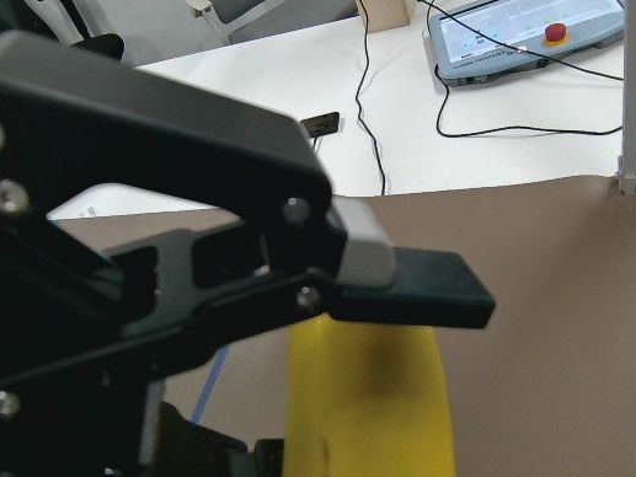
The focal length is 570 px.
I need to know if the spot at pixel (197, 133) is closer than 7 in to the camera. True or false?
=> true
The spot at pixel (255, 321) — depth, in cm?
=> 11.8 cm
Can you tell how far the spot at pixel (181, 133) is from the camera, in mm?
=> 95 mm
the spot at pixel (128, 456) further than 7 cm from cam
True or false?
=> true
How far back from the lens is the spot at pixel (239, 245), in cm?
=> 13.2 cm
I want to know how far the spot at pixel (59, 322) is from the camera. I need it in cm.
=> 10.6 cm
